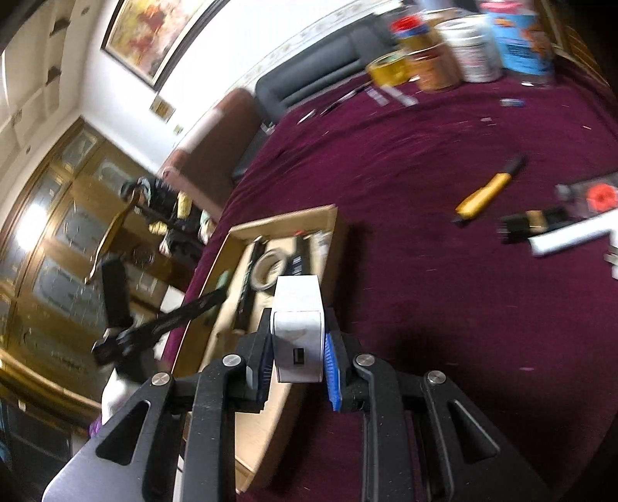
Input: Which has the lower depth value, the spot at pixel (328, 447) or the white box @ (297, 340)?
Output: In the comparison between the spot at pixel (328, 447) and the white box @ (297, 340), the closer to the camera is the white box @ (297, 340).
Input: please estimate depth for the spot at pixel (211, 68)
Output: The camera sees the spot at pixel (211, 68) at a depth of 1409 mm.
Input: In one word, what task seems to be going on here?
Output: Sorting
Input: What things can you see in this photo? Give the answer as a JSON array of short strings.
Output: ["black gripper", "small white box", "open tray-like box", "roll of tape", "yellow and black cutter or pen", "tubs and jars", "dark purple tablecloth", "framed picture", "wooden door with glass panels", "sofa or chair"]
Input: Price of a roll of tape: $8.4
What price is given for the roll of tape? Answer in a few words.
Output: $8.4
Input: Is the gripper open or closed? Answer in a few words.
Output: Closed around a small white object
